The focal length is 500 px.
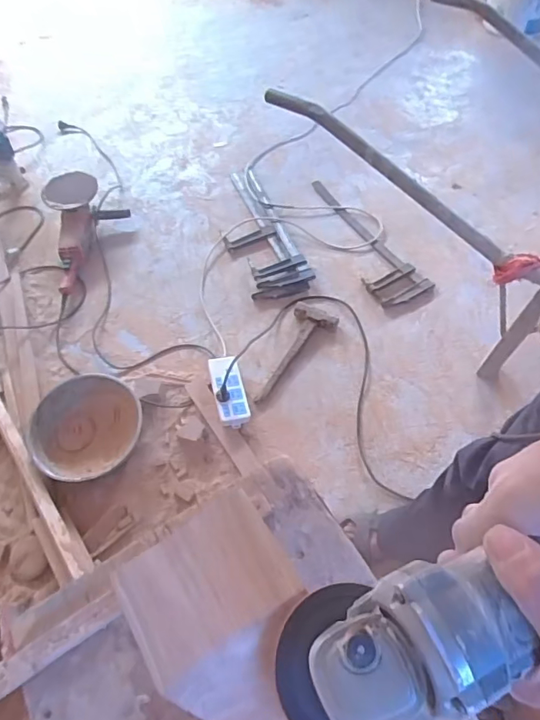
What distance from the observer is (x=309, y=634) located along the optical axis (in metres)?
0.322

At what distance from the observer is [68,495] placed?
1.157 m

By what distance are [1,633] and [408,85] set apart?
223.6 cm

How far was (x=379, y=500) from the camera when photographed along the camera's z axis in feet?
3.784

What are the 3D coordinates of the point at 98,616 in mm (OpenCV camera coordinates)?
(-149, 222, 432)

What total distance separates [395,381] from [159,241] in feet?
2.849

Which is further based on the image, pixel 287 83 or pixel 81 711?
pixel 287 83

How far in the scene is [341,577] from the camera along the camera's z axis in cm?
45.1

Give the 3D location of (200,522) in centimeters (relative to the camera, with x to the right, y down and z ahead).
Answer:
(-5.2, 12.1, 37.1)

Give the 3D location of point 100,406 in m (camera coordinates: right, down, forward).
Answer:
(-0.440, 0.121, 1.293)

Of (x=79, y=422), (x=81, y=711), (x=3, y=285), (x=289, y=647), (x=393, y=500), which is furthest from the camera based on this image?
(x=3, y=285)

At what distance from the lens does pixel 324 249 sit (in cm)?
159.0

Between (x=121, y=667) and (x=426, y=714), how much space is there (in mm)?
279

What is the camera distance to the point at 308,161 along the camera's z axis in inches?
72.68

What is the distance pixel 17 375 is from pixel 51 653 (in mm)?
1097

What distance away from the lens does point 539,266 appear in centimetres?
102.0

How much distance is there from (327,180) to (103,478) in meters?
1.271

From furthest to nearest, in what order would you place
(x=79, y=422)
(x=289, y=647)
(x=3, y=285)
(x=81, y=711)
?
(x=3, y=285)
(x=79, y=422)
(x=81, y=711)
(x=289, y=647)

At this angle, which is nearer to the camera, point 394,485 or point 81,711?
point 81,711

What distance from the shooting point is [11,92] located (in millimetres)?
2155

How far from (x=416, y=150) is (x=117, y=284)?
117.9cm

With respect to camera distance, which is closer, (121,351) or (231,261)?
(121,351)

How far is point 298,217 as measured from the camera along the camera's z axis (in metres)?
1.652
